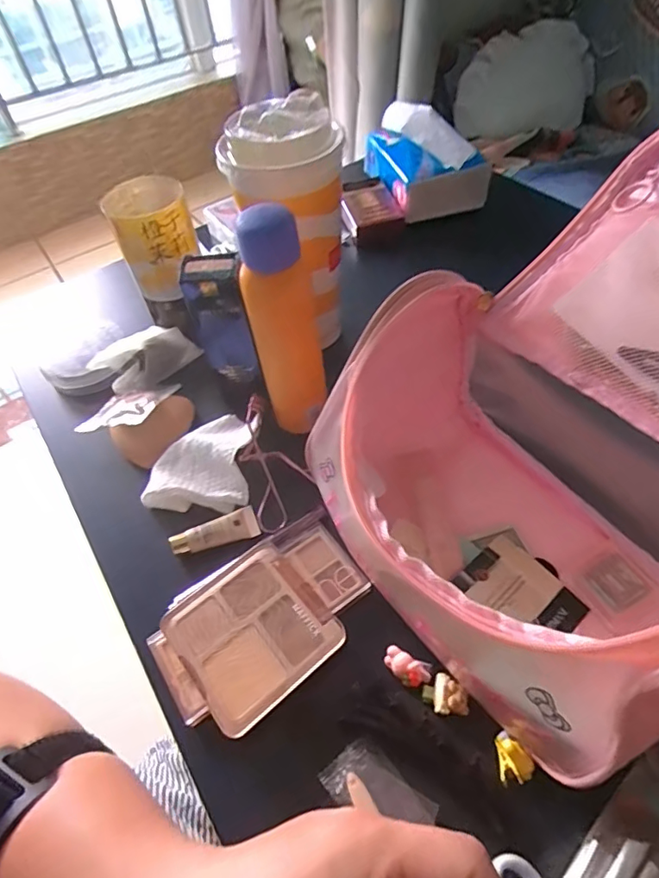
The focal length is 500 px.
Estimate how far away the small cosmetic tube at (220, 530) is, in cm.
34.3
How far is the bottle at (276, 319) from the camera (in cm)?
33.4
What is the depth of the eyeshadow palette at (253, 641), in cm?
28.9
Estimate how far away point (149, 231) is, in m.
0.399
